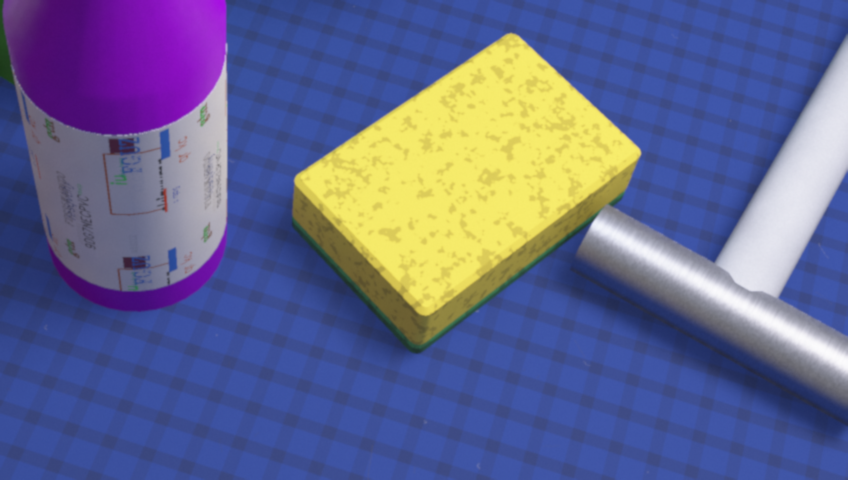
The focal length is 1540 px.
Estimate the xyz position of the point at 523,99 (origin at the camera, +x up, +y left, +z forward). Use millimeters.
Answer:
(50, -36, 551)

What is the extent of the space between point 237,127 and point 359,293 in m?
0.083

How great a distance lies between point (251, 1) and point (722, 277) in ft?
0.695

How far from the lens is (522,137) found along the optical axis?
1.780 ft

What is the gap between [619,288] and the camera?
53.6cm

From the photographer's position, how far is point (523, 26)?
0.608m

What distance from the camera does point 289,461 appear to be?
19.91 inches

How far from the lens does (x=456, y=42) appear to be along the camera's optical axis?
601 mm

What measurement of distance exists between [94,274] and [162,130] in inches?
3.45

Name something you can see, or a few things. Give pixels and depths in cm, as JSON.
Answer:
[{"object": "sponge", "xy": [462, 190], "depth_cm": 52.9}]

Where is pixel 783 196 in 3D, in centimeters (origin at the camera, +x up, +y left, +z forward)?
(1.5, -12.8, 55.0)

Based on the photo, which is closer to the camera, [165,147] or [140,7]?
[140,7]

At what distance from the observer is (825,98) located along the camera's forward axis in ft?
1.893

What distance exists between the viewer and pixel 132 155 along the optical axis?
17.53 inches

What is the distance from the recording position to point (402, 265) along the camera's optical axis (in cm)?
51.1

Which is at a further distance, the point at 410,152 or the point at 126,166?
the point at 410,152

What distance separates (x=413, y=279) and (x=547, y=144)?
74 mm

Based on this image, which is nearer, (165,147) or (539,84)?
(165,147)
